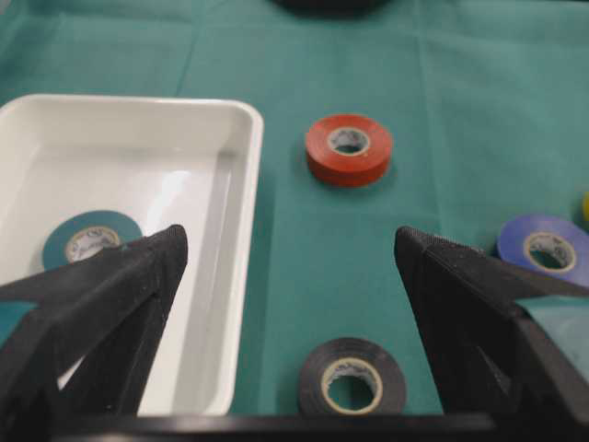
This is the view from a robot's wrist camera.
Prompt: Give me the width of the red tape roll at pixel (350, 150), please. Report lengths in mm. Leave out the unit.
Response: 72

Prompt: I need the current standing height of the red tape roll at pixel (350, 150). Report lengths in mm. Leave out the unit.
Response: 19

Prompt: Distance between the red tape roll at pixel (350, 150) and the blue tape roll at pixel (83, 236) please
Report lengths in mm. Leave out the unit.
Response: 240

